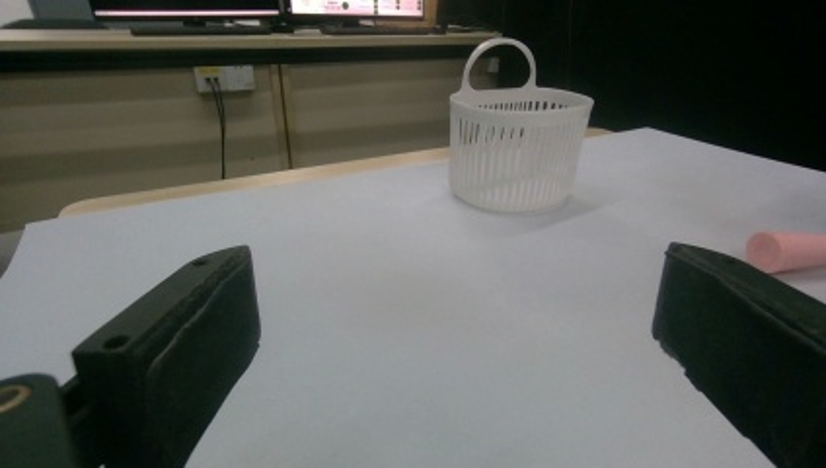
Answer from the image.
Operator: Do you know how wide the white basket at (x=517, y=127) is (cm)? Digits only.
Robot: 11.8
